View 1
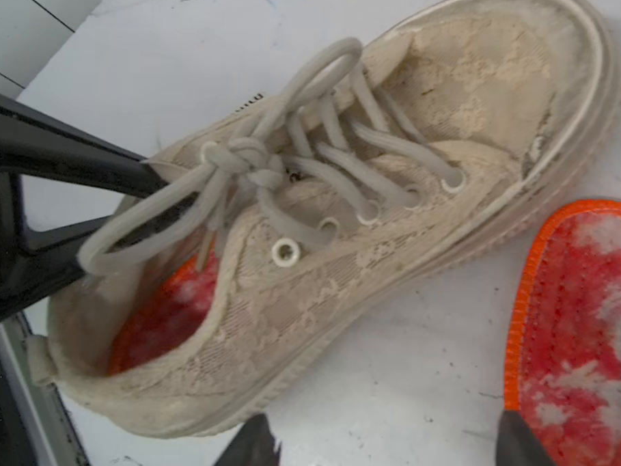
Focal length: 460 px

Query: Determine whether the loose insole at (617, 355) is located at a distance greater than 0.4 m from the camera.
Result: No.
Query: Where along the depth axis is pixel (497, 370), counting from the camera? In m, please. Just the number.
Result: 0.197
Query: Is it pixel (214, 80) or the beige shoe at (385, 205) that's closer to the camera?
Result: beige shoe at (385, 205)
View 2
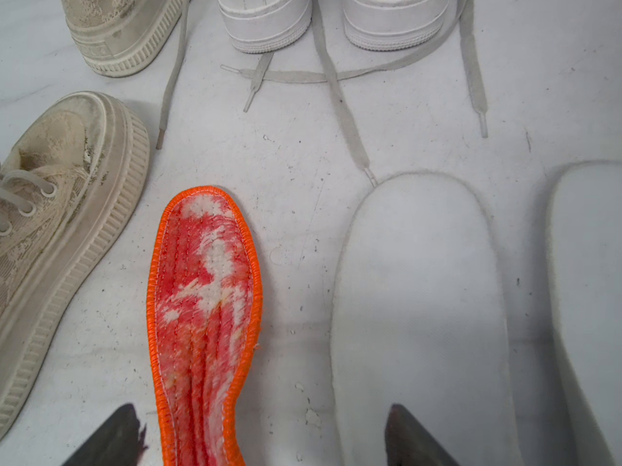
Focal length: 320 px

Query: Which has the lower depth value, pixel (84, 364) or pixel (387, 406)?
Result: pixel (387, 406)
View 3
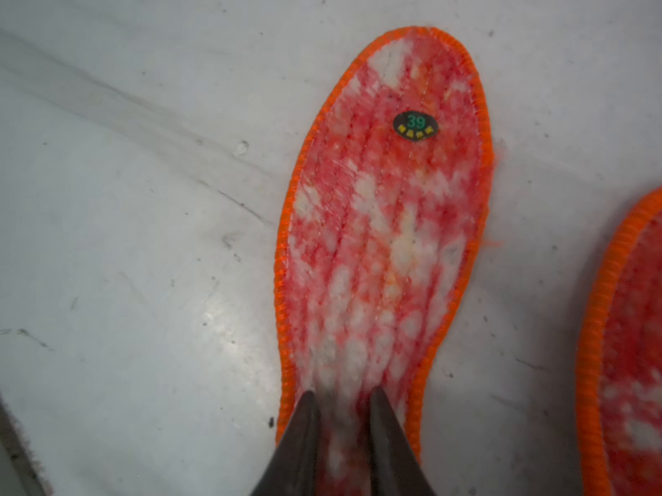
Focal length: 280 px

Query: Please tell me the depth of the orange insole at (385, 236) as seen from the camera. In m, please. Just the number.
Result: 0.100
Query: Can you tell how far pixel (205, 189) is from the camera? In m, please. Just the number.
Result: 0.124
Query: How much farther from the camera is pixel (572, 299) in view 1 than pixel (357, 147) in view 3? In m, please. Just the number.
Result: 0.074
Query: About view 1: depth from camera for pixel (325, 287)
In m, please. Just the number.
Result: 0.165
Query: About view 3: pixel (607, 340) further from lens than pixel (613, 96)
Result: No.
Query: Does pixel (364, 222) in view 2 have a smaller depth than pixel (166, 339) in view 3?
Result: No.
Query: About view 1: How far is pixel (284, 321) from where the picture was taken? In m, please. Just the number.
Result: 0.168
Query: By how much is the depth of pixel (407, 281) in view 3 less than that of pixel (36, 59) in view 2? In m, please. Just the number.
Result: 0.227
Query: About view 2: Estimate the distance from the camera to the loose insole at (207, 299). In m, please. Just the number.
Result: 0.187
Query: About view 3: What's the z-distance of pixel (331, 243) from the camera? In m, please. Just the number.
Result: 0.102
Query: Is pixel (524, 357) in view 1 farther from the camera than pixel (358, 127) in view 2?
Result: No.
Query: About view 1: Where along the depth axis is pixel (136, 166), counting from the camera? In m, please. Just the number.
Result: 0.173
